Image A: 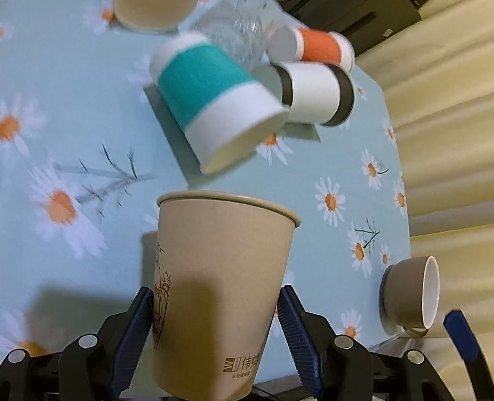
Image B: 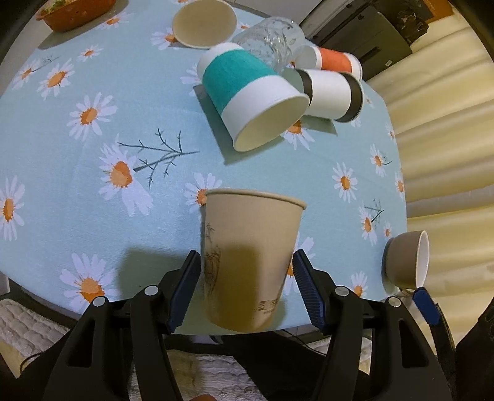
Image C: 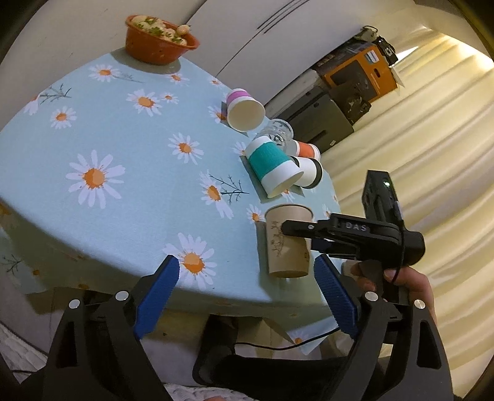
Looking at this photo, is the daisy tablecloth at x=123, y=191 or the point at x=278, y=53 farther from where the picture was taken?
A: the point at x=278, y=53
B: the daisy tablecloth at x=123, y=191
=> A
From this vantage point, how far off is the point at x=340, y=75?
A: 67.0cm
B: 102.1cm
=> B
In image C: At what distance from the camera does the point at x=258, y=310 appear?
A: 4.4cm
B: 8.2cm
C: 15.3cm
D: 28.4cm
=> D
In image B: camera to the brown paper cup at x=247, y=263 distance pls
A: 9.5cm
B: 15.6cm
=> A
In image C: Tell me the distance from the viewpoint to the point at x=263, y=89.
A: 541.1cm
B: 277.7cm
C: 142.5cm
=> C
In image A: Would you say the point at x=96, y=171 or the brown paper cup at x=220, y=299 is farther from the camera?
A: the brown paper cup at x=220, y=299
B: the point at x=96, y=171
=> B
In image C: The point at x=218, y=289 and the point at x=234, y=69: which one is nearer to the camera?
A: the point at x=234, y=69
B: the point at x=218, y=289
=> B
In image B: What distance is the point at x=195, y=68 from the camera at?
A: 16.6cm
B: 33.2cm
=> A
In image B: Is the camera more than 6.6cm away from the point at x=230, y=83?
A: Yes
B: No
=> A
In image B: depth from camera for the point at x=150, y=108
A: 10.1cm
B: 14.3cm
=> B
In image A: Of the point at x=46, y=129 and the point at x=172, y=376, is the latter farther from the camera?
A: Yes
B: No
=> B
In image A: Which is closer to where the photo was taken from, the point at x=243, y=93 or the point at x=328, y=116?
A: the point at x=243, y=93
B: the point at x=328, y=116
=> A
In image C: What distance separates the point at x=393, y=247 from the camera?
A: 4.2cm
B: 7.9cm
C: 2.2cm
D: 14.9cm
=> D
